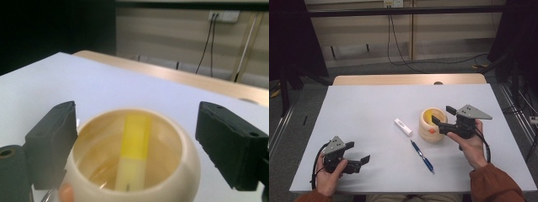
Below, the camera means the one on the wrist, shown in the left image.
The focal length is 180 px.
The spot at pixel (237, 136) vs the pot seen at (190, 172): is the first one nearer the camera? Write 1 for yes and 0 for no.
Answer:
1
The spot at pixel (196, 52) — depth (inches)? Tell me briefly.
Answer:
The estimated depth of the spot at pixel (196, 52) from the camera is 57.2 inches.
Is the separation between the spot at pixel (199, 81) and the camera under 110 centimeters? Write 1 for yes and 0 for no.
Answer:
1
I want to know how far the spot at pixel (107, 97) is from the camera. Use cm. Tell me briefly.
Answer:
The distance from the camera to the spot at pixel (107, 97) is 36.0 centimeters.
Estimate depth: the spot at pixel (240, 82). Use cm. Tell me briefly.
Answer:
Seen from the camera, the spot at pixel (240, 82) lies at a depth of 140.9 centimeters.
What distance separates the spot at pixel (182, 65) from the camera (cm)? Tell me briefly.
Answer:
The spot at pixel (182, 65) is at a depth of 161.7 centimeters.
